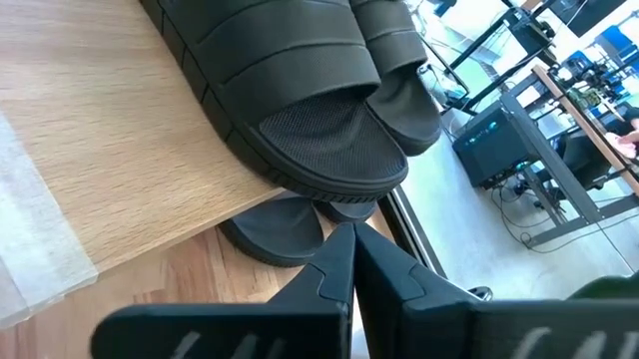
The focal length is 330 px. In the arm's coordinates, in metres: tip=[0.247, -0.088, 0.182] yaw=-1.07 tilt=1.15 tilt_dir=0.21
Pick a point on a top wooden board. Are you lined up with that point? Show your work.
Top wooden board: at (100, 150)
Going straight down, the gripper lands at: (287, 287)
Gap right in the picture: about -0.089 m
Gap up in the picture: about 0.036 m
Picture right, in the arm's axes = (cos(yaw), sin(yaw)) = (cos(-1.07), sin(-1.07)) = (0.480, -0.877)
Picture up, in the arm's axes = (-sin(yaw), cos(yaw)) = (0.877, 0.480)
Move = gap right * picture right + gap up * picture up = -0.089 * (0.480, -0.877) + 0.036 * (0.877, 0.480) = (-0.011, 0.095) m
Goal = tip + move = (0.247, -0.088) + (-0.011, 0.095) = (0.236, 0.007) m
Distance to move = sqrt((-0.011)^2 + 0.095^2) = 0.096 m
Lined up (within 0.02 m)? 0.096 >= 0.02, so no
